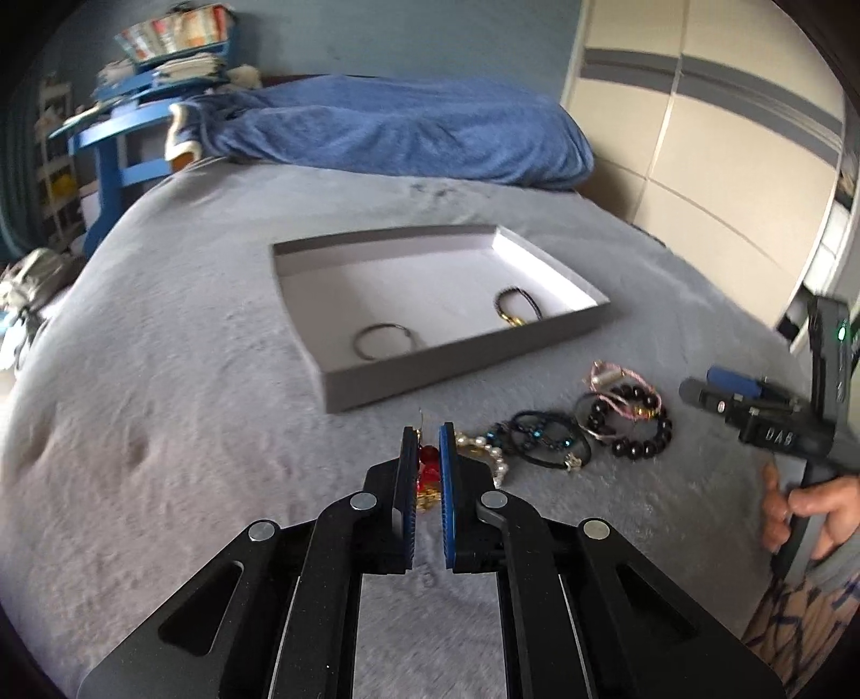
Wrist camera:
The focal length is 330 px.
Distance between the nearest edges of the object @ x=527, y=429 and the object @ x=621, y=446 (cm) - 1 cm
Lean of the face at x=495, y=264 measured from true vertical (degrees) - 89°
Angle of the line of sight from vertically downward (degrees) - 50°
